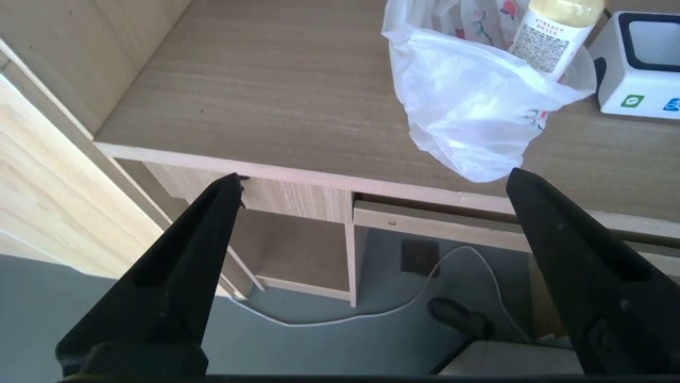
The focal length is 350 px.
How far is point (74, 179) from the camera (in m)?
0.479
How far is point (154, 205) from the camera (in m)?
0.560
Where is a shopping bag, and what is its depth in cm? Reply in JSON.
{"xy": [489, 96], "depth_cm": 31.8}
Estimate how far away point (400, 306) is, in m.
0.979
